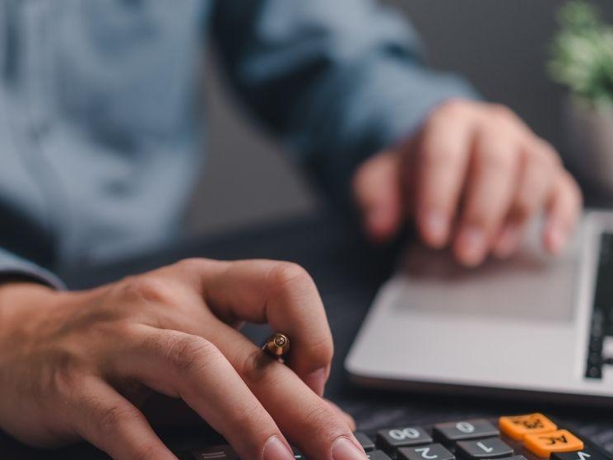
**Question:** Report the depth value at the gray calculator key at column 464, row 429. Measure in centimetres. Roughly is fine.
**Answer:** 39 centimetres.

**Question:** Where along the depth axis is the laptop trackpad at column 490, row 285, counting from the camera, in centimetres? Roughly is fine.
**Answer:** 55 centimetres.

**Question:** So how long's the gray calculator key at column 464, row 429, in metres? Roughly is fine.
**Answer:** 0.02 metres.

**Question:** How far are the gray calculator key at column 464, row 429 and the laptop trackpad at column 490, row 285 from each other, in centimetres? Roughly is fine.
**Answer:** 17 centimetres.

